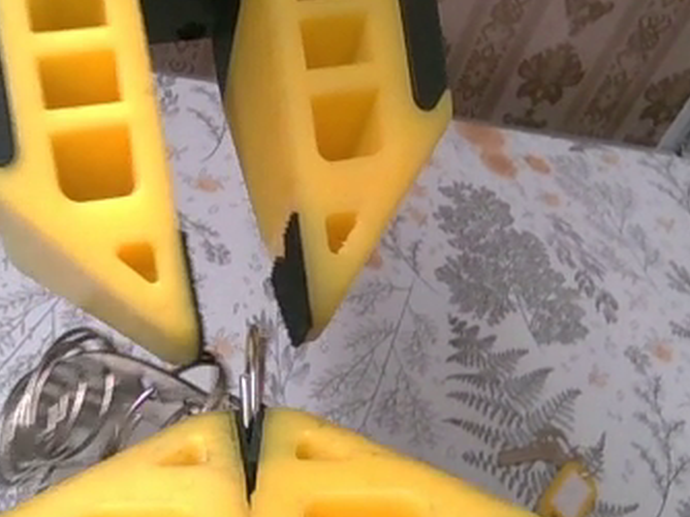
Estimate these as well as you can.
1. left/right + up/down from the gripper axis to the yellow tag
(in metres) Return JSON. Positive means right and down.
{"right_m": 0.179, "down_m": 0.282}
2. Report the distance the yellow tag lies ahead of the fingertips along the gripper's heading. (in metres) Return JSON.
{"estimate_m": 0.239}
